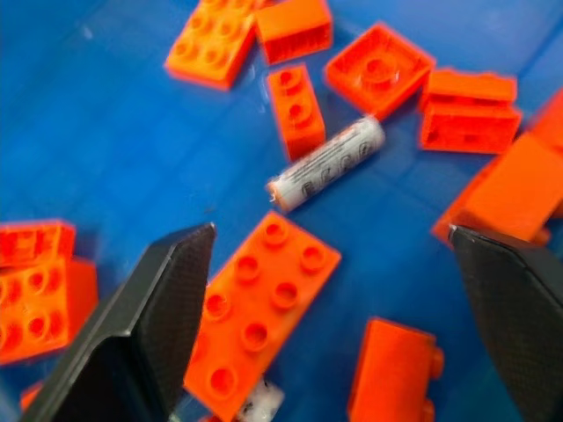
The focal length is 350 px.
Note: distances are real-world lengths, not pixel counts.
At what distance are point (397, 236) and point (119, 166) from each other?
0.420 feet

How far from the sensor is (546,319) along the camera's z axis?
63 millimetres

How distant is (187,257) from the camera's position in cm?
7.9

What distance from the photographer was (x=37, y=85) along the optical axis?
0.612 feet

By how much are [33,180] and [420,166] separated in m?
0.178

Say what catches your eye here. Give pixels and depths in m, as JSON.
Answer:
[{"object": "orange bricks", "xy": [261, 312], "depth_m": 0.113}]

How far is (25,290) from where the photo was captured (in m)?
0.125

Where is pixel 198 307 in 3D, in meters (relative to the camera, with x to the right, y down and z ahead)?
(-0.019, 0.024, 0.085)

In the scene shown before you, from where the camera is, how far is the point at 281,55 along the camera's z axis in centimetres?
16.7

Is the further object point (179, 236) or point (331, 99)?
point (331, 99)

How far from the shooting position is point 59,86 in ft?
0.606

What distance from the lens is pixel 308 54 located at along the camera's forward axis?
168 mm

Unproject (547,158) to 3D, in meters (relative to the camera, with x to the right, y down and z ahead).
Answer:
(0.086, -0.017, 0.109)

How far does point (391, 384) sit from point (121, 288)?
0.084m

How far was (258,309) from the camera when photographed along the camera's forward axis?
11.4 cm

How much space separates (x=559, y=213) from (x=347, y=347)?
88 millimetres

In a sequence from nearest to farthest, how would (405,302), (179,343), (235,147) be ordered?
(179,343) < (405,302) < (235,147)

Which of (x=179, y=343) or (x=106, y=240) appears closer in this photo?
(x=179, y=343)
